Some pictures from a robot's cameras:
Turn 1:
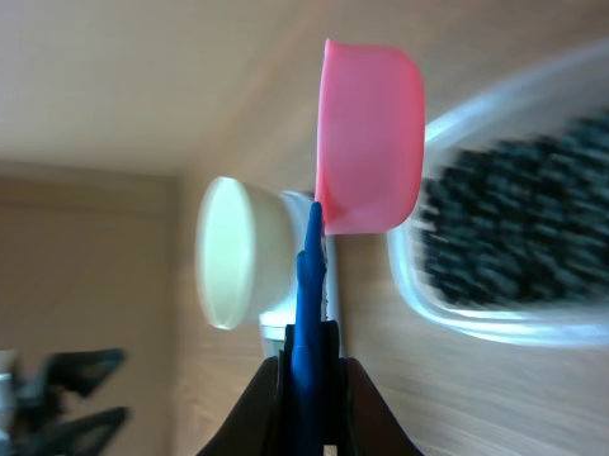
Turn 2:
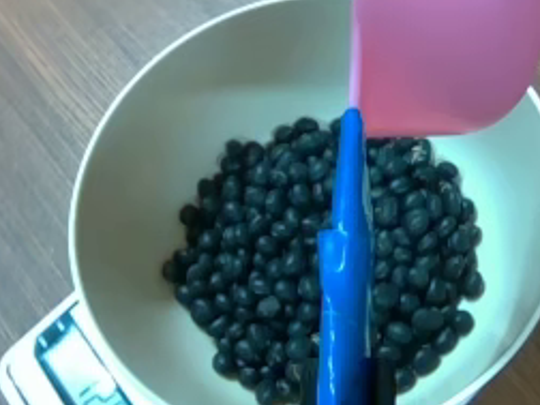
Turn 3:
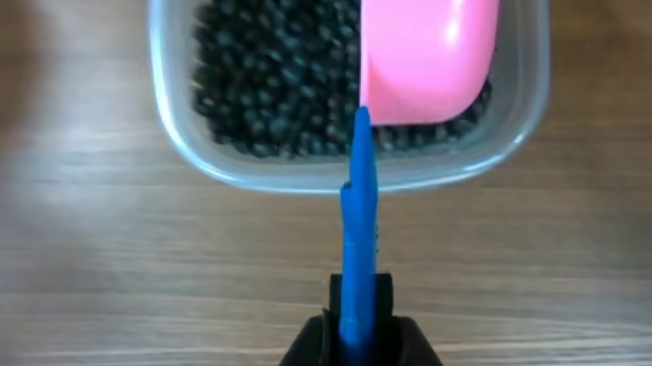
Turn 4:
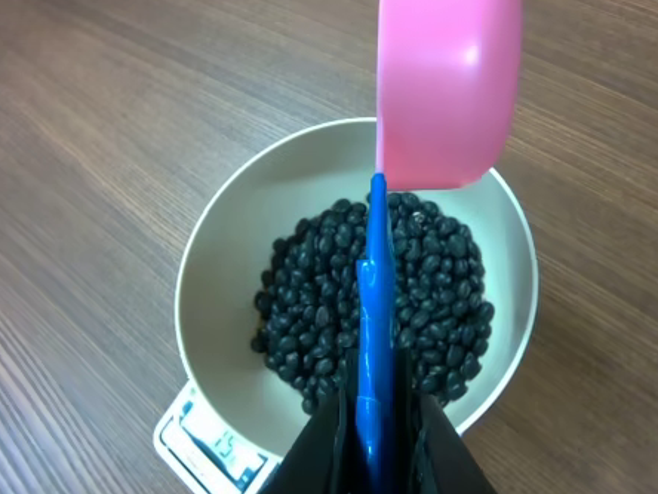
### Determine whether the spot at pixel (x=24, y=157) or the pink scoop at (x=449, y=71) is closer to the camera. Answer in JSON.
{"result": "pink scoop at (x=449, y=71)"}

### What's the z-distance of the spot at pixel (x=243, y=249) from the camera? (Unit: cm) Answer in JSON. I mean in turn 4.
{"result_cm": 27.7}

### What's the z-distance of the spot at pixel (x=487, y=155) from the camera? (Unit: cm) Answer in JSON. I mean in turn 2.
{"result_cm": 27.2}

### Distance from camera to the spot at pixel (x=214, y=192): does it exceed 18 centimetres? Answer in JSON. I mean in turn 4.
{"result": true}

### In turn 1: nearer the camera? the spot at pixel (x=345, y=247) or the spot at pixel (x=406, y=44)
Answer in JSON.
{"result": "spot at pixel (x=406, y=44)"}

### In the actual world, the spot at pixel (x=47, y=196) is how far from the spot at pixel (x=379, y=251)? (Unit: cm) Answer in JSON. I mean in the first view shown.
{"result_cm": 99.2}

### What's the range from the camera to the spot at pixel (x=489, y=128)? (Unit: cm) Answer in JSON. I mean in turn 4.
{"result_cm": 11.1}

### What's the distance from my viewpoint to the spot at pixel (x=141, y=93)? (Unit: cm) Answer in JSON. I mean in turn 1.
{"result_cm": 74.7}

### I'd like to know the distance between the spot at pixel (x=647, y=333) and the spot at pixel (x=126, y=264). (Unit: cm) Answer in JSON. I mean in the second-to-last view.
{"result_cm": 30.3}

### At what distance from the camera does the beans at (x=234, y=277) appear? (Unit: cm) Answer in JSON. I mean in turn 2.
{"result_cm": 27.8}

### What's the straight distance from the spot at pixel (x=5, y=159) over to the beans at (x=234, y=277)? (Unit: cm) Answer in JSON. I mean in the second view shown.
{"result_cm": 18.4}

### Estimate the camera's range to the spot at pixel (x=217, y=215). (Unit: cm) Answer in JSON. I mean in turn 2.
{"result_cm": 29.6}

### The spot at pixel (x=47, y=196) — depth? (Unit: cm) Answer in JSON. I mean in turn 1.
{"result_cm": 105.4}

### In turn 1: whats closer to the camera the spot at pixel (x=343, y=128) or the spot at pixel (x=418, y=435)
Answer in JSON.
{"result": "spot at pixel (x=343, y=128)"}

